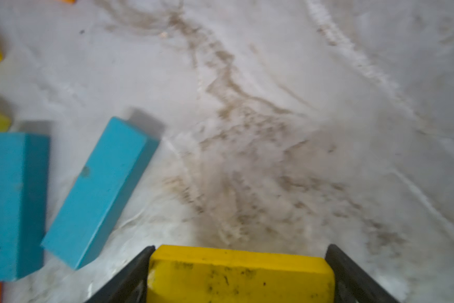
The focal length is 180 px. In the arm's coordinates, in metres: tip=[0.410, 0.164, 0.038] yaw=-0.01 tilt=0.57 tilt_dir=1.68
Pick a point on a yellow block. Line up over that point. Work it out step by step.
Yellow block: at (199, 279)
Spot straight below the gripper: (242, 255)
Gap right in the image ≈ -0.017 m
Gap up in the image ≈ -0.001 m
Image right, in the arm's axes = (cos(yaw), sin(yaw)) = (cos(-0.01), sin(-0.01)) = (1.000, -0.010)
Image up, in the arm's axes = (-sin(yaw), cos(yaw)) = (0.010, 1.000)
Move = gap right × image right + gap up × image up = -0.017 × (1.000, -0.010) + (-0.001) × (0.010, 1.000) = (-0.017, -0.001) m
Target = tip + move = (0.410, 0.164) + (-0.017, -0.001) = (0.393, 0.163) m
Distance to move = √((-0.017)² + (-0.001)²) = 0.017 m
Already lined up (within 0.02 m)? 0.017 < 0.02, so yes
